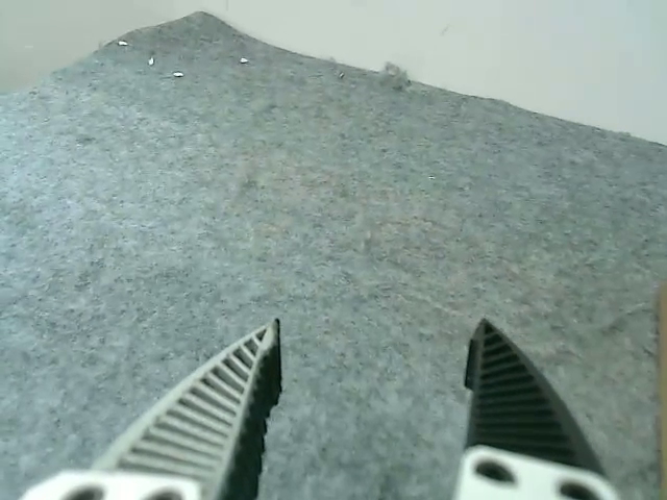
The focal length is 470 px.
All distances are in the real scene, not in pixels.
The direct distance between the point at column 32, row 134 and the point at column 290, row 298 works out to twenty-two centimetres.
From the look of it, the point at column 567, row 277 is twenty-five centimetres from the camera.
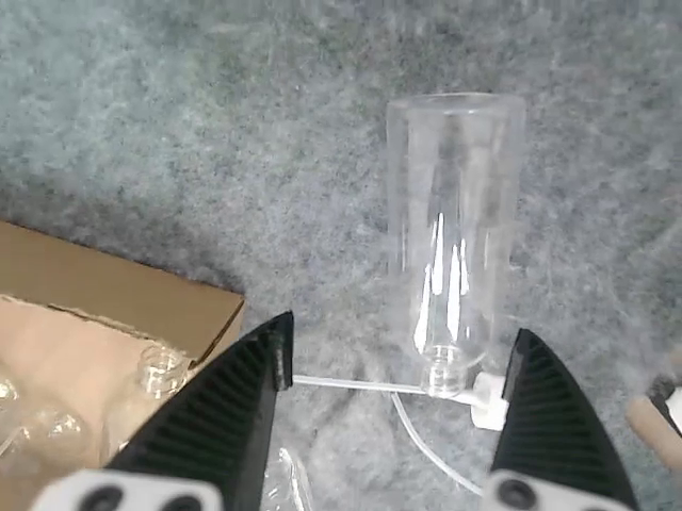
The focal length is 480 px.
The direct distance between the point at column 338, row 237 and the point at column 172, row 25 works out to ten centimetres.
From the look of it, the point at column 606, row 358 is twenty centimetres from the camera.
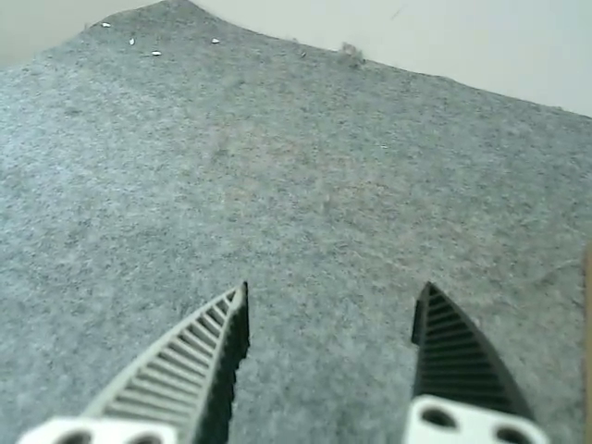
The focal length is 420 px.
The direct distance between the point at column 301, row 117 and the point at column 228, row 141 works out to six centimetres.
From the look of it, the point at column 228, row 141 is thirty centimetres from the camera.
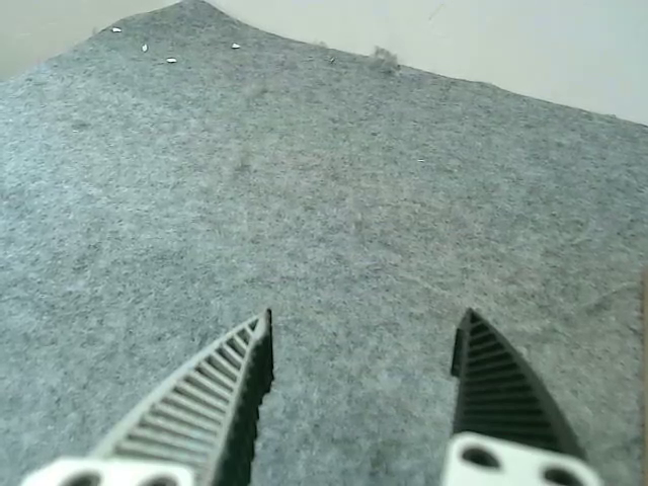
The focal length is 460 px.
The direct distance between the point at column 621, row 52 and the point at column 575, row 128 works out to ten centimetres.
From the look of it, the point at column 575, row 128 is thirty-three centimetres from the camera.
